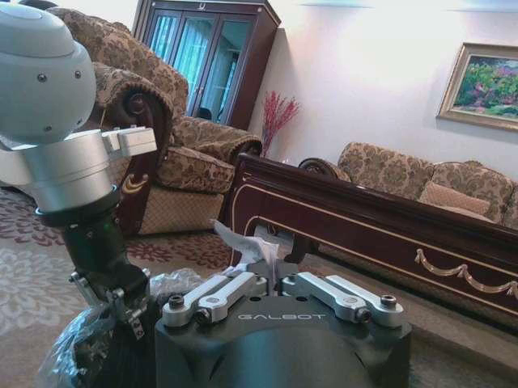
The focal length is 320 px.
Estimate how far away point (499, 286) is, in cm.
80.1
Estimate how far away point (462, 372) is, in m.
1.095
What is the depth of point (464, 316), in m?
1.829
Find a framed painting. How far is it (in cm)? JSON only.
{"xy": [481, 96], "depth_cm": 262.6}
